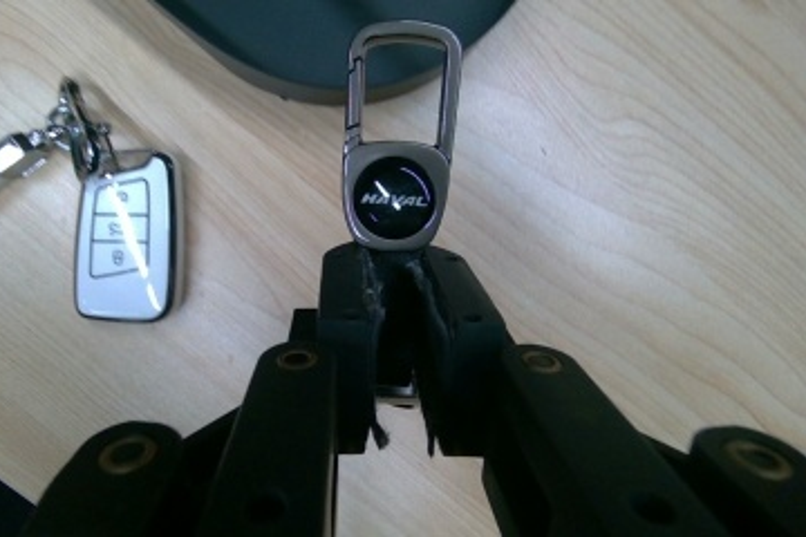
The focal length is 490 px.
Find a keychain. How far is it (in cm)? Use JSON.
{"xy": [128, 258], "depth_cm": 18.4}
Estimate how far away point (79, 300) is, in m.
0.186
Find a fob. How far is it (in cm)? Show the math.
Position in the image: (128, 218)
Endpoints: (128, 153), (128, 318)
Size in pixels = 318 − 153 = 165 px
Actual size ≈ 6.3 cm
Distance from the camera = focal length × actual size ÷ size in pixels = 490 × 6.3 ÷ 165 = 18.7 cm
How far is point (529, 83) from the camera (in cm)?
20.1
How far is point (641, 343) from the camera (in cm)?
21.6
